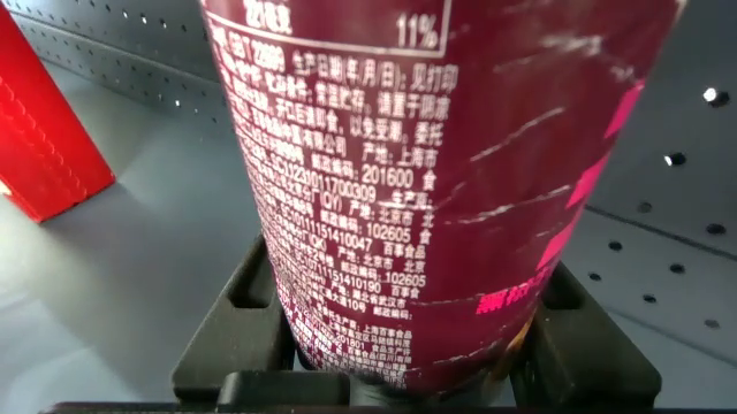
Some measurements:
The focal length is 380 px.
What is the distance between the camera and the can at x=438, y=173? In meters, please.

The can at x=438, y=173 lies at roughly 0.047 m from the camera.

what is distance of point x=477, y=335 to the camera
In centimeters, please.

The camera is separated from point x=477, y=335 by 6.8 cm.

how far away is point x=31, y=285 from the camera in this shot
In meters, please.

The depth of point x=31, y=285 is 0.222 m.

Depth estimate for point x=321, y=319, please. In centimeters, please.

The depth of point x=321, y=319 is 6.9 cm.

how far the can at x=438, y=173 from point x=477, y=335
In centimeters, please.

From the can at x=438, y=173 to point x=477, y=335 it is 3.6 cm.

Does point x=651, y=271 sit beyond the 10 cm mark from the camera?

Yes.

